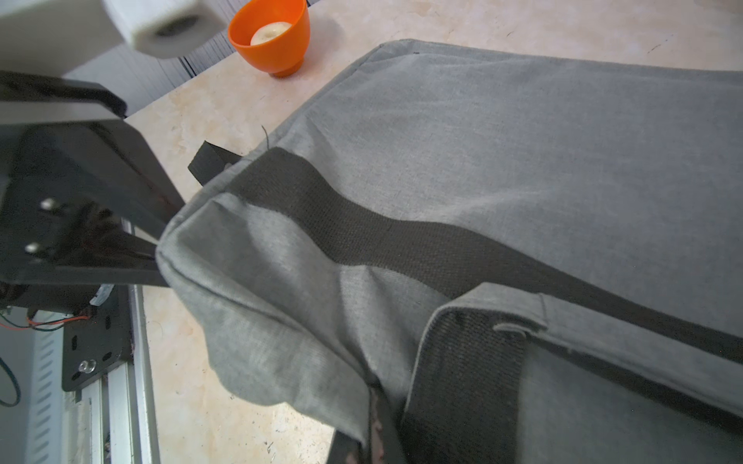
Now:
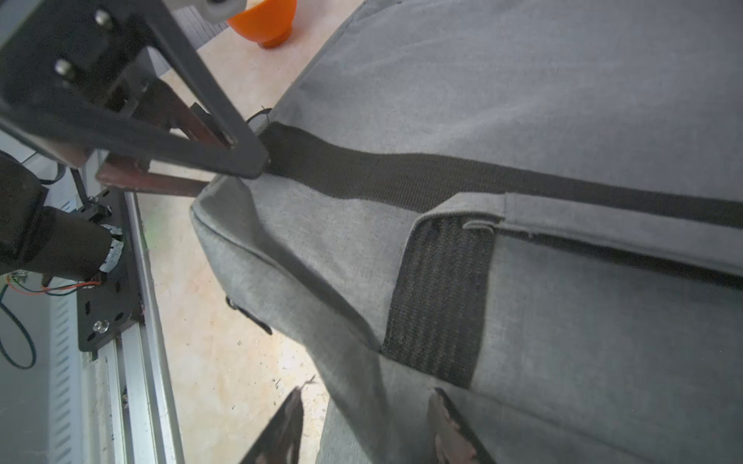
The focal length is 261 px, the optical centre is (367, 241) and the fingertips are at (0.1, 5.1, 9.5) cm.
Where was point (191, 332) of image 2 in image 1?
[182, 379]
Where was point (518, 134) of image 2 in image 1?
[542, 224]
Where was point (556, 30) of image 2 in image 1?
[572, 113]
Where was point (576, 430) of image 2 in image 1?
out of view
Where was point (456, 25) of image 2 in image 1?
[473, 90]
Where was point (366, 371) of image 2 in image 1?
out of view
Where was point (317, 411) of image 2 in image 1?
out of view
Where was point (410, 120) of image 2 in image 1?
[424, 184]
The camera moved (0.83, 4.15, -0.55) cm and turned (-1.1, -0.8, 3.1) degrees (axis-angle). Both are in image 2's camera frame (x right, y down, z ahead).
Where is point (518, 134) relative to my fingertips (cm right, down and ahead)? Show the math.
In image 1: (542, 224)
Lens distortion: small, but non-square pixels can throw off triangulation
Estimated depth ≈ 13.9 cm
Right of the camera ≈ 8.1 cm
Down from the camera ≈ -5.3 cm
From the fingertips = (right, down, depth) - fingertips = (8.1, -5.3, 13.9) - (0.1, 5.1, 9.5) = (8.0, -10.4, 4.4) cm
If I closed now, would that point be between the fingertips? no
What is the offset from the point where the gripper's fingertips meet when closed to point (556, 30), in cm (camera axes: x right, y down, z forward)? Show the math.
In image 1: (572, 113)
Lens distortion: small, but non-square pixels can throw off triangulation
Estimated depth ≈ 16.3 cm
Right of the camera ≈ 11.8 cm
Down from the camera ≈ -12.3 cm
From the fingertips = (right, down, depth) - fingertips = (11.8, -12.3, 16.3) - (0.1, 5.1, 9.5) = (11.7, -17.4, 6.8) cm
If I closed now, would that point be between the fingertips? no
